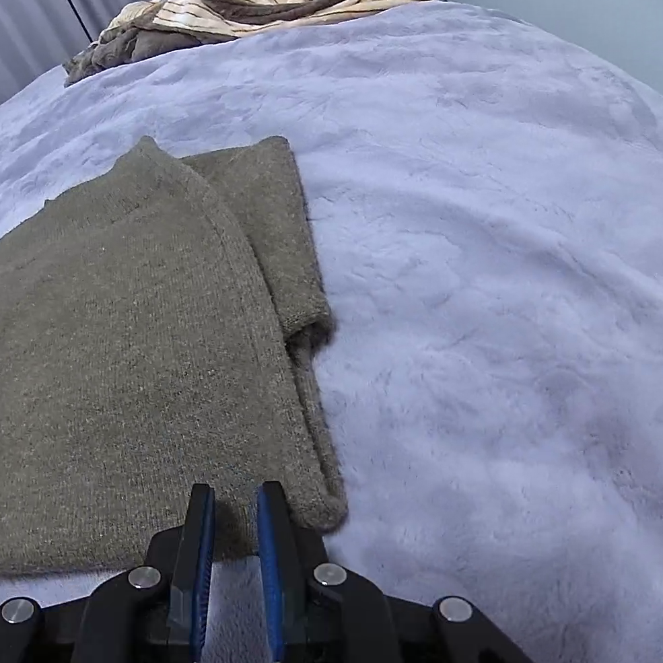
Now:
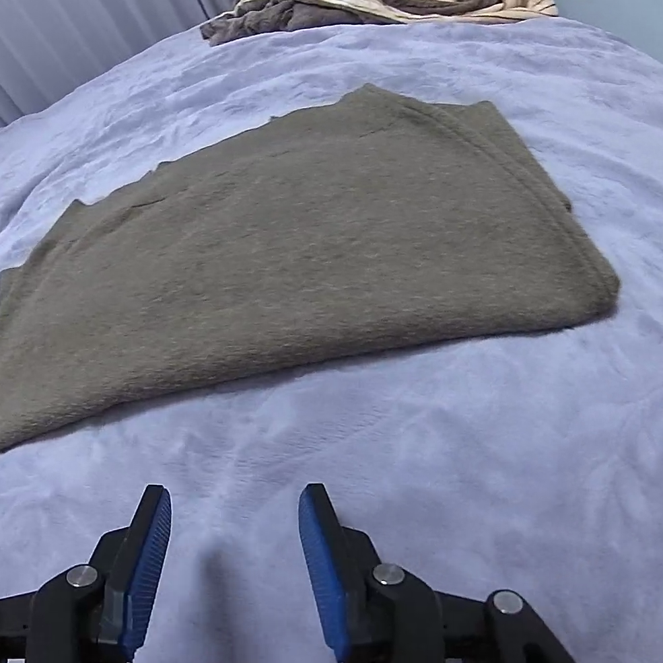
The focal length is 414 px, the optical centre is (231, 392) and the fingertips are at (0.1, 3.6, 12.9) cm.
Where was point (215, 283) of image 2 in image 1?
out of view
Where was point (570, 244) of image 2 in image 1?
[274, 424]
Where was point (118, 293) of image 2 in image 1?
out of view
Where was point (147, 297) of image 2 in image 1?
out of view
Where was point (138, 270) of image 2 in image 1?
out of view
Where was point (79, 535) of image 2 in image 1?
out of view
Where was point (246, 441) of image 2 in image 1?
out of view
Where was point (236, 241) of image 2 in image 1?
out of view
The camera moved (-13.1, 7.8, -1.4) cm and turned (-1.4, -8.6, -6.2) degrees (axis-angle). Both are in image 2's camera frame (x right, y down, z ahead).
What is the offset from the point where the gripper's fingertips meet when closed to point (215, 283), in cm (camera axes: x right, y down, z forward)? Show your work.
Match in image 1: out of view, so can't triangulate
Depth by eye ~ 21.4 cm
Right of the camera ~ -0.9 cm
Down from the camera ~ -5.8 cm
Offset = (right, down, depth) - fingertips = (-0.9, -5.8, 21.4) - (0.1, 3.6, 12.9) = (-1.0, -9.4, 8.5) cm
Between the fingers? no
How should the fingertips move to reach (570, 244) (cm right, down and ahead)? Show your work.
Match in image 1: (274, 424)
Lens distortion: too large to triangulate
Depth by eye ~ 13.7 cm
Right of the camera ~ 16.1 cm
Down from the camera ~ -7.0 cm
Offset = (right, down, depth) - fingertips = (16.1, -7.0, 13.7) - (0.1, 3.6, 12.9) = (16.0, -10.6, 0.8) cm
Between the fingers? no
